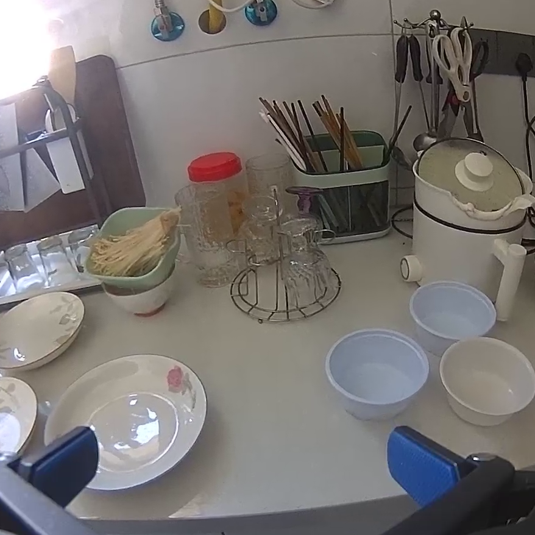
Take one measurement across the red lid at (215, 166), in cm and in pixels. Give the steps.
Real size ~ 8.9 cm
Endpoints: (188, 171), (240, 162)
Size in pixels = sqrt((240 - 188)**2 + (171 - 162)**2) = 53 px
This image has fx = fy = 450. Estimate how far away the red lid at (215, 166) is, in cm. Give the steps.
Distance = focal length * real size / size in pixels = 450 * 8.9 / 53 = 75.6 cm
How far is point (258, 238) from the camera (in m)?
0.675
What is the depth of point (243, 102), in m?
0.720
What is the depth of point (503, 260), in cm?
50.6
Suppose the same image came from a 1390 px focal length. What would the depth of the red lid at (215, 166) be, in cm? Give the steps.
Distance = focal length * real size / size in pixels = 1390 * 8.9 / 53 = 233.4 cm
